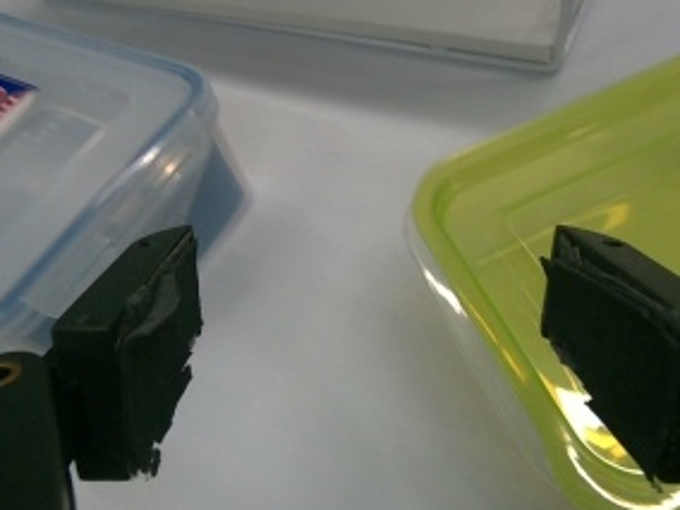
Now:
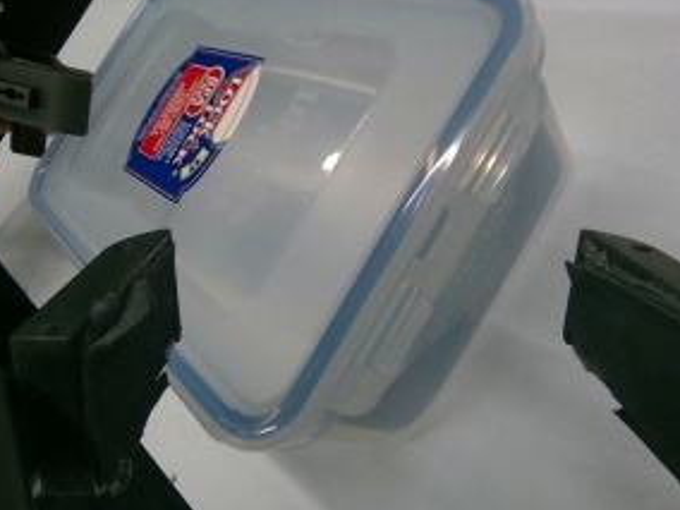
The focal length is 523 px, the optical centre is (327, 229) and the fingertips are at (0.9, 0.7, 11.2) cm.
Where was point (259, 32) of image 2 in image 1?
[39, 70]
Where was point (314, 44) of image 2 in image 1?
[75, 84]
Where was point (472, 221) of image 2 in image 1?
[155, 205]
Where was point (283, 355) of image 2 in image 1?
[3, 277]
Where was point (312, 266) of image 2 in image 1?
[38, 223]
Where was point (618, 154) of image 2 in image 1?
[280, 194]
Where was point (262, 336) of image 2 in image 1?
out of view
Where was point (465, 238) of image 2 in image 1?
[150, 216]
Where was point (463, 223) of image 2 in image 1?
[148, 205]
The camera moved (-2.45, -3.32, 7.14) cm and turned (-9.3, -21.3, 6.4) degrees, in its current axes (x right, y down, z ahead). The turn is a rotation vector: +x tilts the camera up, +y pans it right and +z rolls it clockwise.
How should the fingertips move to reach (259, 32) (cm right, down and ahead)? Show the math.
In image 1: (39, 70)
Lens distortion: small, but the parallax is too slight for a reliable depth
Depth by eye ≈ 16.4 cm
Right of the camera = (x − centre x) × depth ÷ focal length = (259 − 327) × 16.4 ÷ 523 = -2.1 cm
Down from the camera = (y − centre y) × depth ÷ focal length = (32 − 229) × 16.4 ÷ 523 = -6.2 cm
From the fingertips = (right, down, depth) − fingertips = (-2.1, -6.2, 16.4) − (0.9, 0.7, 11.2) = (-3.0, -6.9, 5.2) cm
Between the fingers? no
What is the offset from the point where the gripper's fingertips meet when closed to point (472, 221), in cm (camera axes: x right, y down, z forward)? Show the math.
In image 1: (155, 205)
Lens distortion: small
Corrected for the turn = (155, 205) rotated by (9.3, 21.3, -6.4) degrees = (348, 129)
Disparity in x = 348 − 472 = -124 px
Pixels from centre = 348 − 327 = 21 px
Depth = (focal length × move right − pixels from centre × move ahead) ÷ disparity = (523 × (-2.45) − 21 × 7.14) ÷ (-124) = (-1281.35 − 149.94) ÷ (-124) = -1431.29 ÷ (-124) = 11.5 cm
Right of the camera = (x − centre x) × depth ÷ focal length = (472 − 327) × 11.5 ÷ 523 = 3.2 cm
Down from the camera = (y − centre y) × depth ÷ focal length = (221 − 229) × 11.5 ÷ 523 = -0.2 cm
From the fingertips = (right, down, depth) − fingertips = (3.2, -0.2, 11.5) − (0.9, 0.7, 11.2) = (2.3, -0.9, 0.3) cm
Between the fingers? maybe
